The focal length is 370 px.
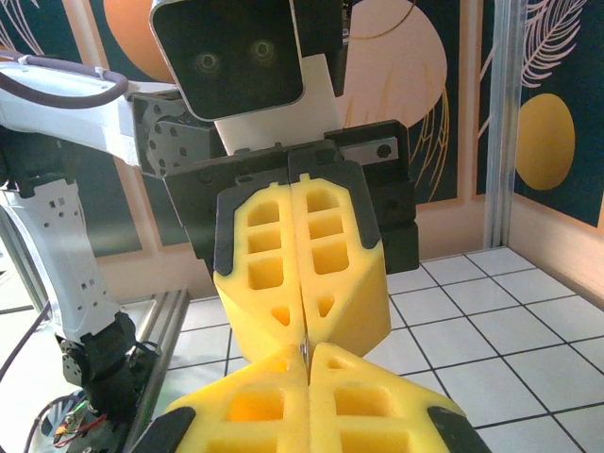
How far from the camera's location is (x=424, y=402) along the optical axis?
0.064m

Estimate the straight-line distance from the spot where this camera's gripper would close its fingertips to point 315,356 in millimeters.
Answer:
12

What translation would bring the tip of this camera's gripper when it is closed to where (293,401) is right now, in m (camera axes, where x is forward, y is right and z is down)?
(-0.027, -0.004, -0.004)

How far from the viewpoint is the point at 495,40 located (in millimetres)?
711

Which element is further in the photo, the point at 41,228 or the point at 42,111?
the point at 41,228

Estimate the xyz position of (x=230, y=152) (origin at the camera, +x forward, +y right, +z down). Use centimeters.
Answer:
(15.9, -3.0, -3.3)

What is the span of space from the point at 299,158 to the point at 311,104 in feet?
0.081

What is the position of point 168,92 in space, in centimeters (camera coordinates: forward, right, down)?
(27.5, -9.9, -10.2)

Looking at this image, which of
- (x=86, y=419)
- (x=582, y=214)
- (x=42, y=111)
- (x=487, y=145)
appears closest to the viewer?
(x=42, y=111)

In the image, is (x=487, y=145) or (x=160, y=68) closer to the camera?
(x=160, y=68)

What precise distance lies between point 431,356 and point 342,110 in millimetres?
480

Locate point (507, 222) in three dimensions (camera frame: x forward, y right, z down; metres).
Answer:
(0.833, 0.462, -0.018)

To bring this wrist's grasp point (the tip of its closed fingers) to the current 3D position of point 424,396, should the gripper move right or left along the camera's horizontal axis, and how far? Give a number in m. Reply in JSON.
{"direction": "right", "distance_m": 0.020}

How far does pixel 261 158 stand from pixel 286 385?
0.097 meters

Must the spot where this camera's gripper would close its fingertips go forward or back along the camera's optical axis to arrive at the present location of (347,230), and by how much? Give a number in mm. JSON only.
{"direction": "forward", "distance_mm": 19}

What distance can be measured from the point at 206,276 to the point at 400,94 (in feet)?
1.844

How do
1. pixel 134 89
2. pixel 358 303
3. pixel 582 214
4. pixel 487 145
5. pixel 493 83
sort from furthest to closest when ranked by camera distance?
1. pixel 487 145
2. pixel 493 83
3. pixel 582 214
4. pixel 134 89
5. pixel 358 303

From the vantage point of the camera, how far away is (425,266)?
78.7 centimetres

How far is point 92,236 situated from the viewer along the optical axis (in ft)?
2.551

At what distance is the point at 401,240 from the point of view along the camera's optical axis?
0.546ft

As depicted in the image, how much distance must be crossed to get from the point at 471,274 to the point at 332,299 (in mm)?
717

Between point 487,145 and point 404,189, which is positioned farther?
point 487,145

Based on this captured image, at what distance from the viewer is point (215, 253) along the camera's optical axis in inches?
4.54

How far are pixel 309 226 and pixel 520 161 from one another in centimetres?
79.8

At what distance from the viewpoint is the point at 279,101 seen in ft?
0.435

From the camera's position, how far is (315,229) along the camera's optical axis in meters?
0.118

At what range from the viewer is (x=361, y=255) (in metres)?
0.106
